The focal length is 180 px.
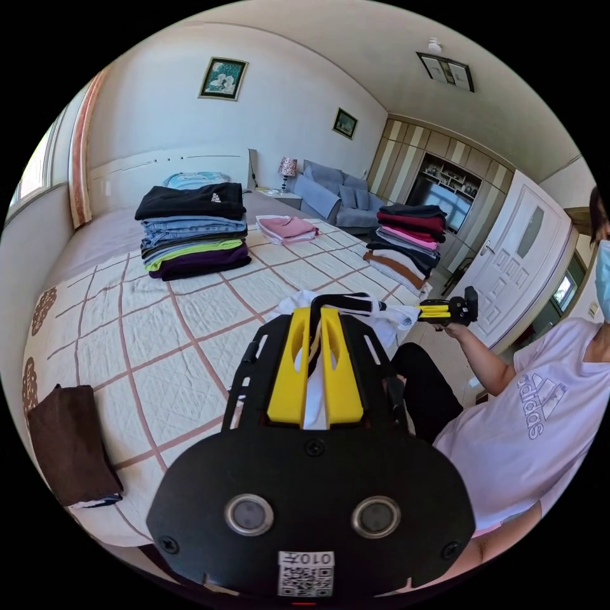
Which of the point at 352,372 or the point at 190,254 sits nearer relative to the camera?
the point at 352,372

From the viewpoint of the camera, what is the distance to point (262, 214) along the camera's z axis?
129.1 centimetres

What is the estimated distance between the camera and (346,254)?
1.035 m

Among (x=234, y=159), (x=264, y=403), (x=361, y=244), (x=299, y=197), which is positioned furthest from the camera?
(x=299, y=197)

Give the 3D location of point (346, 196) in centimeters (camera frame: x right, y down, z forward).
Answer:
(75.1, -217.6, 291.0)

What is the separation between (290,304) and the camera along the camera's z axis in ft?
1.920

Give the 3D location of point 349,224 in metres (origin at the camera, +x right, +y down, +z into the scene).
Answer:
(0.682, -1.377, 2.594)

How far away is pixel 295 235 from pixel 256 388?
3.213ft

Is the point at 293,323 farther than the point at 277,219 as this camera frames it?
No

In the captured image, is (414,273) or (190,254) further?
(414,273)

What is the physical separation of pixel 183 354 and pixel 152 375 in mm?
101

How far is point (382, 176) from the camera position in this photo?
10.963 feet

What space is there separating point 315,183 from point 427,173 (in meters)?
3.068

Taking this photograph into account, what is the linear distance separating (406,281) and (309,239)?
62.1 centimetres

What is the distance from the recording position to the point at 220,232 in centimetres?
58.7

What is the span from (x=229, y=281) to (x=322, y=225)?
3.390 feet

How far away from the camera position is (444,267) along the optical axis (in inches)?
134.45

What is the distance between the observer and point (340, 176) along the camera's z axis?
2773 mm

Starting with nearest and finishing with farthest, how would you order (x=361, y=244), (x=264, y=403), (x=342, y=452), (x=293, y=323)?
(x=342, y=452) < (x=264, y=403) < (x=293, y=323) < (x=361, y=244)

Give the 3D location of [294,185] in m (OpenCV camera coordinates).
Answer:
(-0.196, -1.978, 2.404)

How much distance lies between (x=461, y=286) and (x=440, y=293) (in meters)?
0.937

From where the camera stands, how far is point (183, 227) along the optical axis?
492 millimetres

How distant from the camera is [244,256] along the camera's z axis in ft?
2.357
